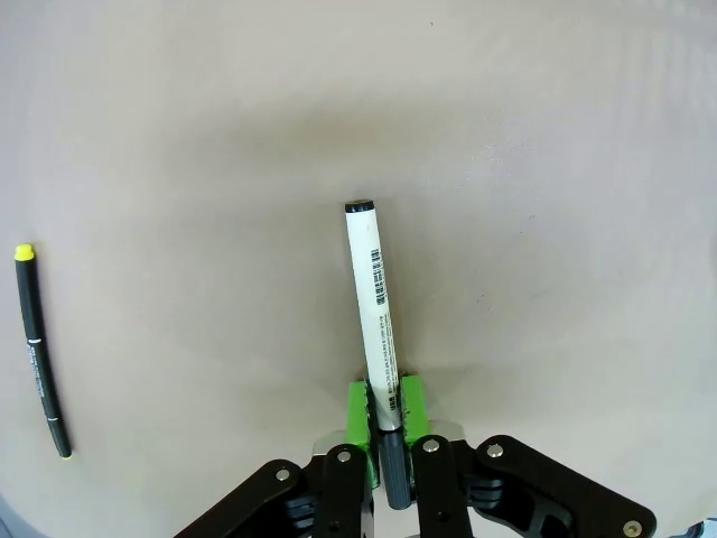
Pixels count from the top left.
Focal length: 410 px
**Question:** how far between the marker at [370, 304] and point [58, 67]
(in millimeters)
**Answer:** 168 millimeters

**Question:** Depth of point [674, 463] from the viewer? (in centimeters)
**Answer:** 16.9 centimeters

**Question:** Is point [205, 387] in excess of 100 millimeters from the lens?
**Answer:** yes

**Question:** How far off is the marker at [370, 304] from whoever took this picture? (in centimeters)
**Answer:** 13.7 centimeters

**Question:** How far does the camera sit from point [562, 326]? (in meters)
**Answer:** 0.147 meters

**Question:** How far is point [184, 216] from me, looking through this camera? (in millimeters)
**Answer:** 143 millimeters

